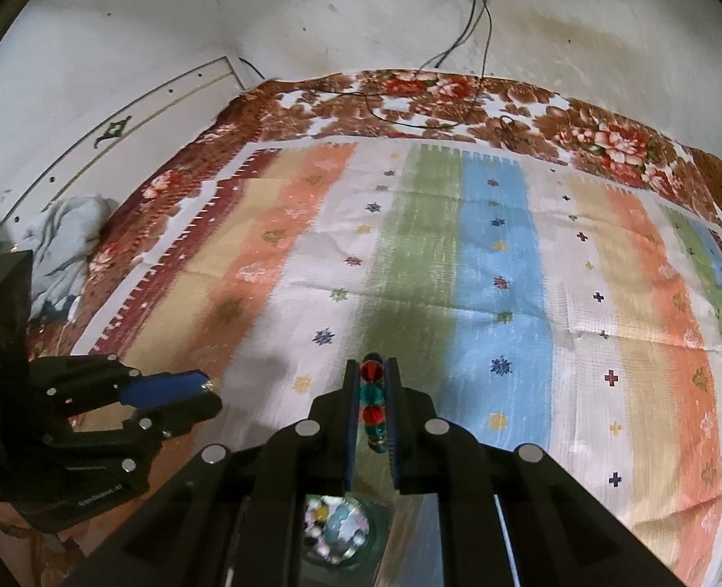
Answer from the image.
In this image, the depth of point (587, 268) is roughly 0.34m.
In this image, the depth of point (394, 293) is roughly 0.35m.
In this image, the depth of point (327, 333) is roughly 0.33m.
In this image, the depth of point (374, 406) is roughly 0.12m.
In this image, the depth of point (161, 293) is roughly 0.39m.
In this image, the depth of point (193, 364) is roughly 0.31m.
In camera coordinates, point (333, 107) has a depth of 0.74m.
